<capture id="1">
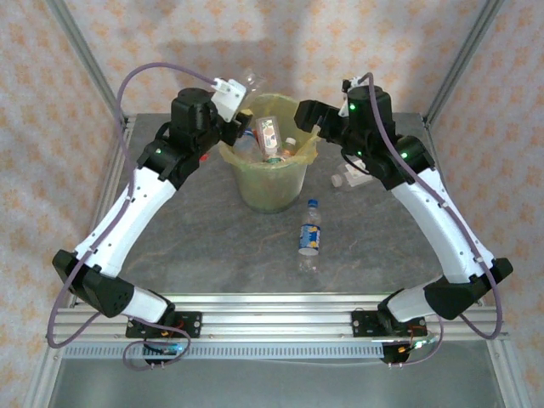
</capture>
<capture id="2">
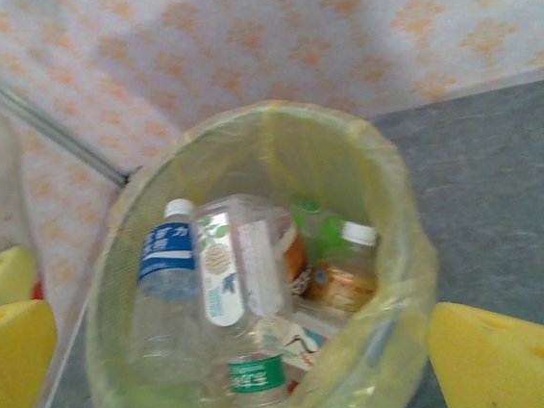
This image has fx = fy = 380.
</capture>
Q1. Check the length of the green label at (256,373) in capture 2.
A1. Roughly 37 mm

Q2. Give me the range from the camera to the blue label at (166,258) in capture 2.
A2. Roughly 310 mm

